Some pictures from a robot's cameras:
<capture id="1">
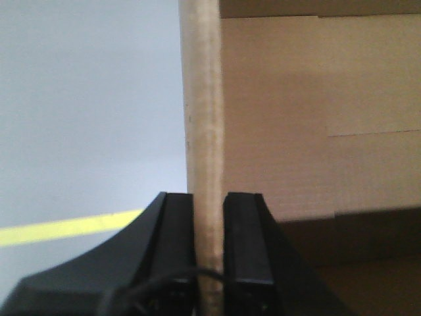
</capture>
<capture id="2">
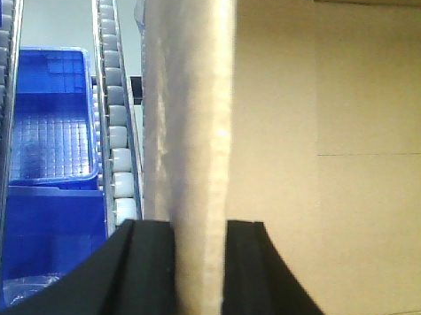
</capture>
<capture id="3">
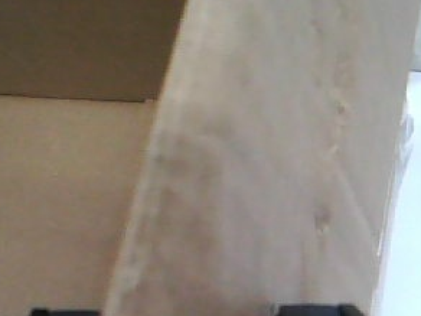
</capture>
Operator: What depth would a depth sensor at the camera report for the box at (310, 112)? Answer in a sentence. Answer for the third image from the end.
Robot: The box at (310, 112) sits about 32.9 cm away.
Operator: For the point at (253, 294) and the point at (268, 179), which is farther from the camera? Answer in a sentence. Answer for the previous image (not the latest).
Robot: It would be the point at (268, 179).
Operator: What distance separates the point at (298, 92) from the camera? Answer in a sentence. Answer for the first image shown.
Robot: That's 33.1 cm.
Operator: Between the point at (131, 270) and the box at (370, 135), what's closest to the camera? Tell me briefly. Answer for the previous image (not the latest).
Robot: The point at (131, 270).
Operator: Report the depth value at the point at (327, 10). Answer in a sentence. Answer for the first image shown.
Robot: Its depth is about 33.4 cm.
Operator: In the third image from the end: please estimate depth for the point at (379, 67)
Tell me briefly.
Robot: Maybe 34.7 cm.
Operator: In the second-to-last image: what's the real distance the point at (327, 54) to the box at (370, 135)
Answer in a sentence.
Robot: It's about 7.5 cm.
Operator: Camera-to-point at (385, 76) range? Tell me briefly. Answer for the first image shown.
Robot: 34.6 cm or so.
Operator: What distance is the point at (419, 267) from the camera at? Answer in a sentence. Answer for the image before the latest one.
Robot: The camera is 37.0 cm from the point at (419, 267).
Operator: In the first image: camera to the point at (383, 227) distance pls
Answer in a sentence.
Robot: It's about 32.3 cm away.
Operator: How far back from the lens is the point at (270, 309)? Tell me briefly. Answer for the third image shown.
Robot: 11.0 cm from the camera.
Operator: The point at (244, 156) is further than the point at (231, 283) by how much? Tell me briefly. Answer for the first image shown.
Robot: by 24.1 cm
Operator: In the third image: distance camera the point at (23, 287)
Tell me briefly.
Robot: 33.2 cm, roughly.
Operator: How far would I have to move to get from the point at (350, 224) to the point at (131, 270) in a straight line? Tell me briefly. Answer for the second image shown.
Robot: Around 29.4 cm, point to point.
